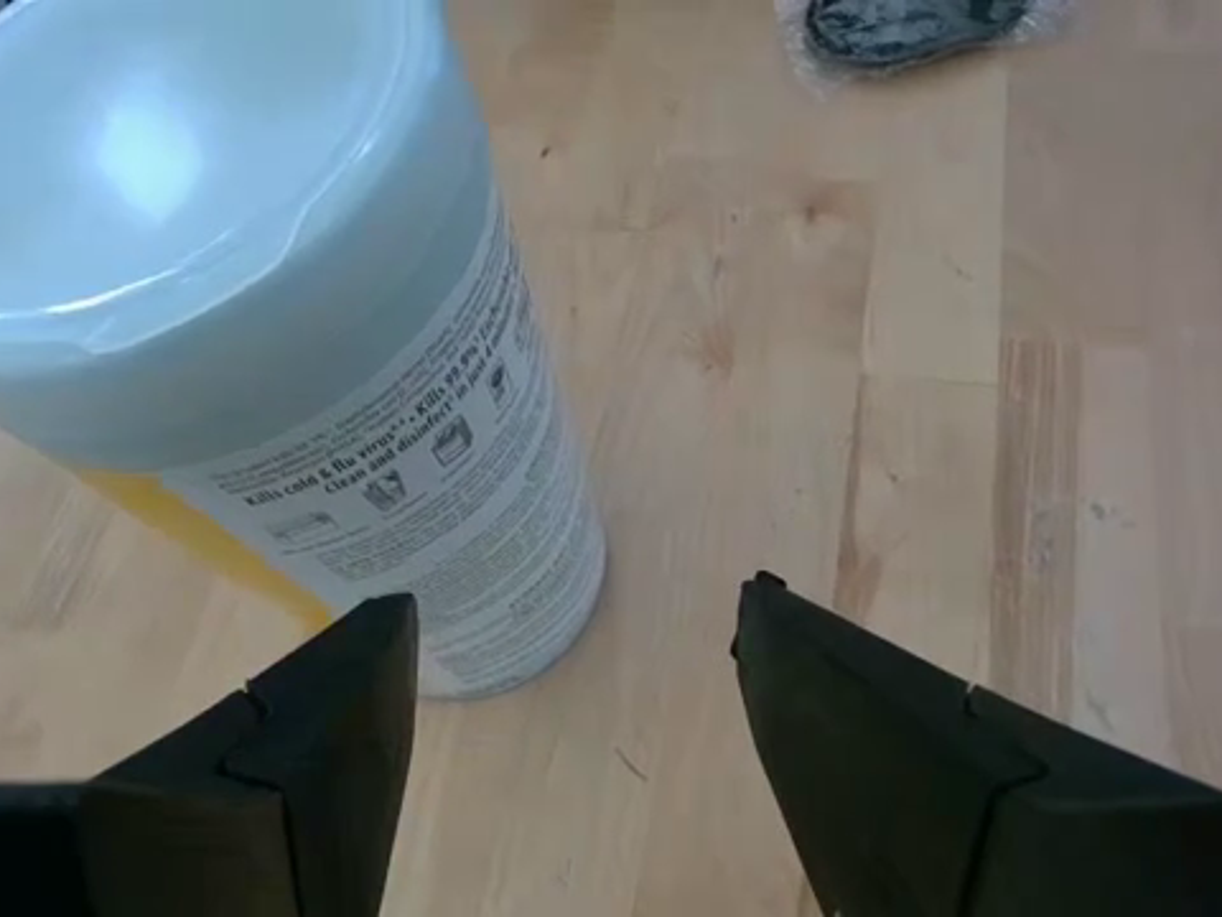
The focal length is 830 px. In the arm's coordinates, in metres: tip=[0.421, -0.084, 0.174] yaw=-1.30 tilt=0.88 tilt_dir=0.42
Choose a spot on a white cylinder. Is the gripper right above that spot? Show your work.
White cylinder: at (238, 357)
Going straight down, the gripper lands at: (629, 798)
Gap right in the picture ≈ -0.044 m
Gap up in the picture ≈ 0.035 m
Picture right, in the arm's axes = (cos(yaw), sin(yaw)) = (cos(-1.30), sin(-1.30)) = (0.267, -0.964)
Picture up, in the arm's axes = (-sin(yaw), cos(yaw)) = (0.964, 0.267)
Move = gap right * picture right + gap up * picture up = -0.044 * (0.267, -0.964) + 0.035 * (0.964, 0.267) = (0.022, 0.052) m
Goal = tip + move = (0.421, -0.084) + (0.022, 0.052) = (0.443, -0.032) m
Distance to move = sqrt(0.022^2 + 0.052^2) = 0.056 m
Lined up (within 0.02 m)? 0.056 >= 0.02, so no
